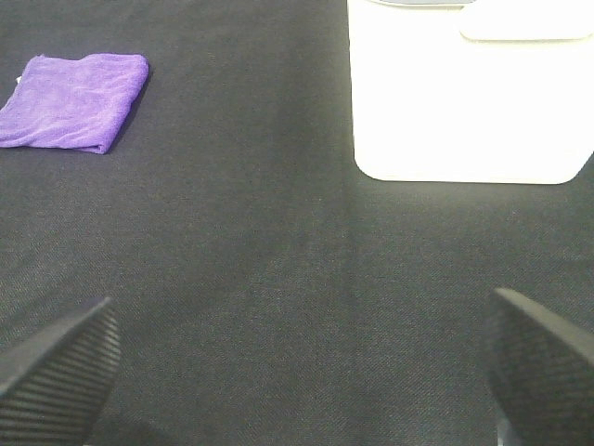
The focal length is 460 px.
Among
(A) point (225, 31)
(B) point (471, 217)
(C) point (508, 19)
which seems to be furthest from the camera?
(A) point (225, 31)

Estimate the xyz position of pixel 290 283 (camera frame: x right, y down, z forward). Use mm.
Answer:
(-6, 68, 412)

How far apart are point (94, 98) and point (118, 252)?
23.8 cm

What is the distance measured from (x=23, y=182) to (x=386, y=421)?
434mm

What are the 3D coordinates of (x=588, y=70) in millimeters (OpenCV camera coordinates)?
(216, -102, 348)

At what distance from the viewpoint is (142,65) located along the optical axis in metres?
0.616

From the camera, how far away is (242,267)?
425 mm

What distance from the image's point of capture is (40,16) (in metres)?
0.732

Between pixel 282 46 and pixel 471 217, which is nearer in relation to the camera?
pixel 471 217

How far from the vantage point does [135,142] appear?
539mm

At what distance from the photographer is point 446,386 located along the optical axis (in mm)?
352

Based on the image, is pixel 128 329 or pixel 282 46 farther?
pixel 282 46

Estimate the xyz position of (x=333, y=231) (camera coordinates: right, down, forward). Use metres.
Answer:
(0.035, 0.024, 0.448)

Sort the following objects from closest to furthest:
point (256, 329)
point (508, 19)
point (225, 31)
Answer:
point (508, 19), point (256, 329), point (225, 31)

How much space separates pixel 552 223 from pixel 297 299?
10.05 inches

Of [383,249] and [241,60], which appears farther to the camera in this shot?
[241,60]

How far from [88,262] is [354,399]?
0.267m

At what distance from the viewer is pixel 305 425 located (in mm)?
338

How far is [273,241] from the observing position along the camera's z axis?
443 millimetres

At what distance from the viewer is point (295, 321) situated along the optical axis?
38.9 cm

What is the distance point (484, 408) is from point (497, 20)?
0.275m

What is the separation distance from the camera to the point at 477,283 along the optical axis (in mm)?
407

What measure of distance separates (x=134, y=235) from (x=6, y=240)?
12.2cm
